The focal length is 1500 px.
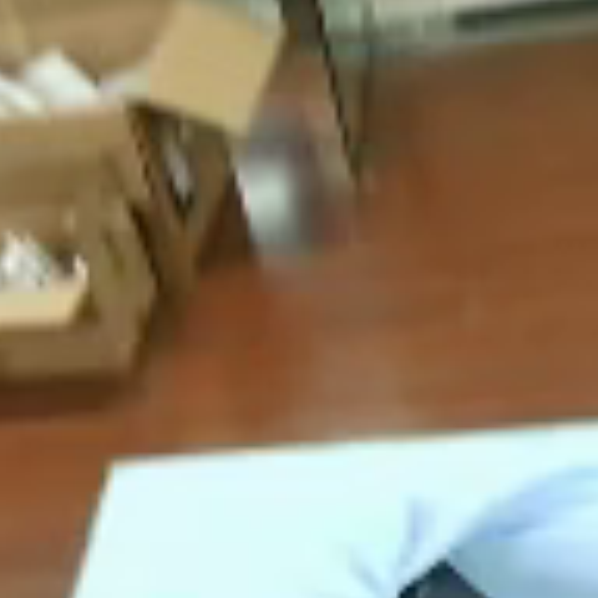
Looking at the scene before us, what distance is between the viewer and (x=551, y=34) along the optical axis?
2.33m

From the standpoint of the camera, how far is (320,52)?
2.06 metres

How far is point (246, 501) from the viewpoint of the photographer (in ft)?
3.47

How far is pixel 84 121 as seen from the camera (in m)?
1.78

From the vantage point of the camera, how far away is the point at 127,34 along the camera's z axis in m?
1.85

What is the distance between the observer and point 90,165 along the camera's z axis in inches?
71.45

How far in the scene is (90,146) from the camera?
1.80 meters

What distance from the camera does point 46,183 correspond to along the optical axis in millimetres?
1841

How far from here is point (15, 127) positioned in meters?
1.79
